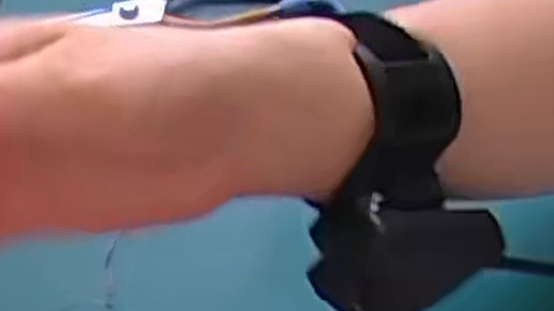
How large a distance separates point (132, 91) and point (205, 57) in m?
0.027

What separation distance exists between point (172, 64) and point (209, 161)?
0.108ft

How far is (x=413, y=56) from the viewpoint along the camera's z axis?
1.009 ft

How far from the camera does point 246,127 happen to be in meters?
0.261

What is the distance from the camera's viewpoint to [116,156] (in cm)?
24.3

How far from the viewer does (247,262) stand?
391mm

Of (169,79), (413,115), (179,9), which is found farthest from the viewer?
(179,9)

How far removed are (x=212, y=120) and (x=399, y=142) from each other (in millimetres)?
74

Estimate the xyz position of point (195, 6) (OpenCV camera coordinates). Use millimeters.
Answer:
(-48, -87, 543)

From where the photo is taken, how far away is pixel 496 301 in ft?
1.288

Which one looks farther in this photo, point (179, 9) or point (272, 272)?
point (179, 9)

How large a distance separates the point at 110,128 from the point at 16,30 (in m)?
0.039

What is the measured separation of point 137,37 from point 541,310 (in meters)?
0.225

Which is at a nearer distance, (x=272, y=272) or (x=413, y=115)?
(x=413, y=115)

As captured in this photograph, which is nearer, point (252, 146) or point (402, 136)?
point (252, 146)

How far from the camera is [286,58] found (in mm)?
273

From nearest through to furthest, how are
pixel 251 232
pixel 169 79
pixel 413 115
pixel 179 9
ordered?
1. pixel 169 79
2. pixel 413 115
3. pixel 251 232
4. pixel 179 9

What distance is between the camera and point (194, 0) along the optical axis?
1.773ft

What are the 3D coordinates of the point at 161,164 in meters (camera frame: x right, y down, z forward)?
(-0.032, 0.003, 0.260)

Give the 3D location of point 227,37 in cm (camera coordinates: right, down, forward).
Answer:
(-1.4, -3.4, 26.8)

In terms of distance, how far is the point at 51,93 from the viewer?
226mm

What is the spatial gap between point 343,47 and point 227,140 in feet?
0.175

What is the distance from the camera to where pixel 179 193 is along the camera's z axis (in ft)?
0.898
